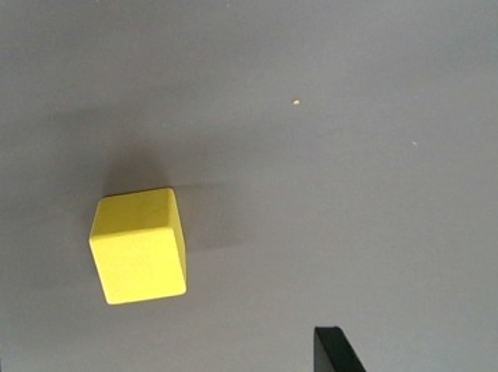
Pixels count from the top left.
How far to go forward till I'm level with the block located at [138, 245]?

14.5 cm

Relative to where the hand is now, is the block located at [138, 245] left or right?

left

